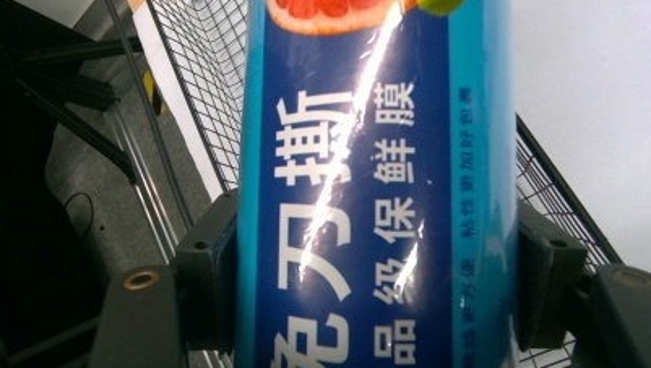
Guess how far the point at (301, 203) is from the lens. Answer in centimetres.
Approximately 6.0 centimeters.
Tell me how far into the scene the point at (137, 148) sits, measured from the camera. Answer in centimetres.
The depth is 122.9 centimeters.
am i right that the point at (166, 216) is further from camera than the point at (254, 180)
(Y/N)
Y
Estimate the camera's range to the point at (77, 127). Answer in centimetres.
Roughly 113.3 centimeters.
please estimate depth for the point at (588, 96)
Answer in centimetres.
The camera is 20.6 centimeters from the point at (588, 96).
